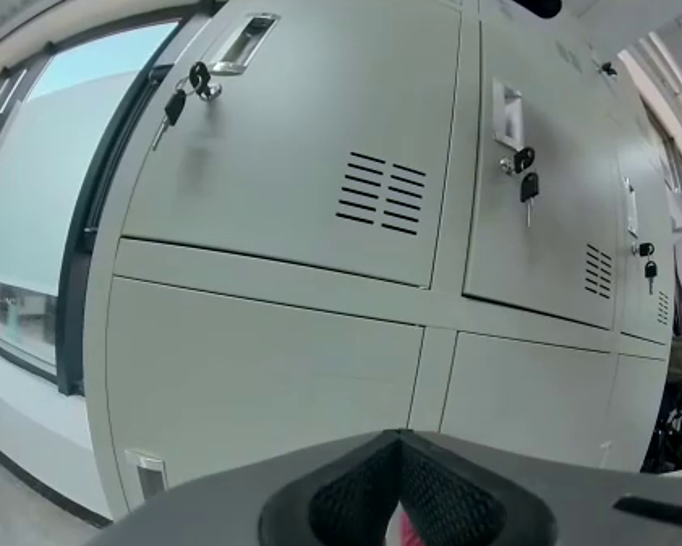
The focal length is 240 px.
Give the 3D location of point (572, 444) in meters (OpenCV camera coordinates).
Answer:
(0.285, 0.210, 0.171)

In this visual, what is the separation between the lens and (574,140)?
0.230 meters

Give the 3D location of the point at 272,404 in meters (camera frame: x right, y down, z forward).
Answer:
(-0.054, 0.095, 0.166)

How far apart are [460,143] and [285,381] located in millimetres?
260

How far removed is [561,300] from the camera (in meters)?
0.195

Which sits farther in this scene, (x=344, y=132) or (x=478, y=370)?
(x=344, y=132)

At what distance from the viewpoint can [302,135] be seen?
197 mm

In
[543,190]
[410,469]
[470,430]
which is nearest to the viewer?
[410,469]

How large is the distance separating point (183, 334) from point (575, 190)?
17.06 inches

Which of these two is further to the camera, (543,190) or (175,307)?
(543,190)

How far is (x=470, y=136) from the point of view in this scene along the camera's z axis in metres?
0.211

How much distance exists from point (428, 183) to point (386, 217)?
0.051 meters

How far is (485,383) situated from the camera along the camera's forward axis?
17.8cm

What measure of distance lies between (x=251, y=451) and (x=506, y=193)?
321 mm

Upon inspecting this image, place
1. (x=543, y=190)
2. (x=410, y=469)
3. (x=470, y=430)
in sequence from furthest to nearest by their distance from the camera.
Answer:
(x=543, y=190), (x=470, y=430), (x=410, y=469)

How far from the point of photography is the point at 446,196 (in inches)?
7.84

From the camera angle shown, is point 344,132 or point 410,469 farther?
point 344,132

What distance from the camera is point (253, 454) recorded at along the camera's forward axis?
0.522 feet

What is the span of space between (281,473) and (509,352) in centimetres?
21.3

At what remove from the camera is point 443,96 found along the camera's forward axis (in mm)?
215

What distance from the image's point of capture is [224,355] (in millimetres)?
170

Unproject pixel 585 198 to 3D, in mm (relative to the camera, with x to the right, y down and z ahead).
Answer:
(303, -112, 218)
